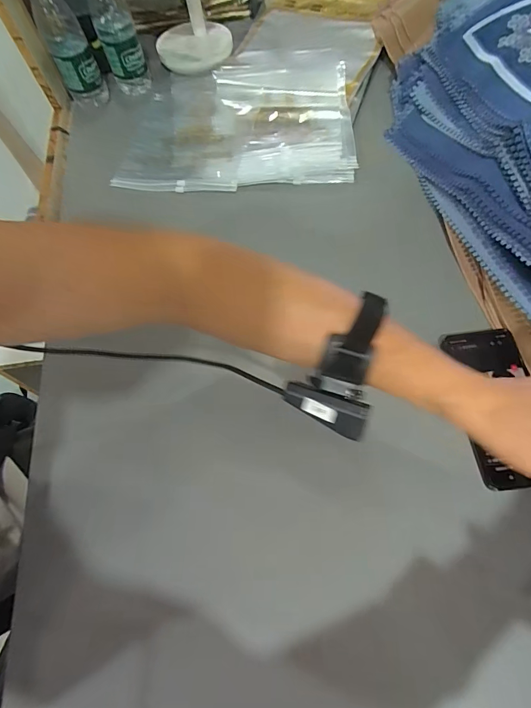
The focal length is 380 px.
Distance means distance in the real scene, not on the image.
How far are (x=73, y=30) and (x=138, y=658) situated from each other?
82.7 cm

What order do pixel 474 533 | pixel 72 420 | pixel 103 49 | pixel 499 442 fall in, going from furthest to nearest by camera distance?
pixel 103 49 → pixel 72 420 → pixel 474 533 → pixel 499 442

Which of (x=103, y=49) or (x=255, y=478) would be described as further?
(x=103, y=49)

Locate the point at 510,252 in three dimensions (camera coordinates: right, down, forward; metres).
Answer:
(0.275, -0.113, 0.410)

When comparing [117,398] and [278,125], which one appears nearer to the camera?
[117,398]

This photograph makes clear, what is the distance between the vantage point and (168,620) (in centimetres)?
33.7

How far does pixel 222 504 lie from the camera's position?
0.379 meters

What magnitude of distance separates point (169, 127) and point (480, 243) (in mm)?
506

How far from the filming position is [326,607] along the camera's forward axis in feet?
1.074

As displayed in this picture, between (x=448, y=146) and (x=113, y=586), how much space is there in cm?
64.4

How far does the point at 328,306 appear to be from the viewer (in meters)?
0.267

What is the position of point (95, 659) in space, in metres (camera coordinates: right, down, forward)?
(-0.144, 0.261, 0.331)

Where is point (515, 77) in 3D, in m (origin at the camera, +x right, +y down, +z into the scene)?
(0.303, -0.333, 0.444)

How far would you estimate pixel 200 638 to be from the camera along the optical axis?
328 mm

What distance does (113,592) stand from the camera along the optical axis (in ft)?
1.150

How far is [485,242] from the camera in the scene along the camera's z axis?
436 millimetres

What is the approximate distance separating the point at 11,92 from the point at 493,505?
98.8cm

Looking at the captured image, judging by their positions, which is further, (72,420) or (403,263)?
(403,263)

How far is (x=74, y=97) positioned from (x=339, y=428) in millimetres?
723

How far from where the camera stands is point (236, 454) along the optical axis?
39.6cm

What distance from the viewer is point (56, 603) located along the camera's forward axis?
352 millimetres

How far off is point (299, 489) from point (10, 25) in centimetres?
75.7

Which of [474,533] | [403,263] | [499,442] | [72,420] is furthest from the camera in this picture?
[403,263]
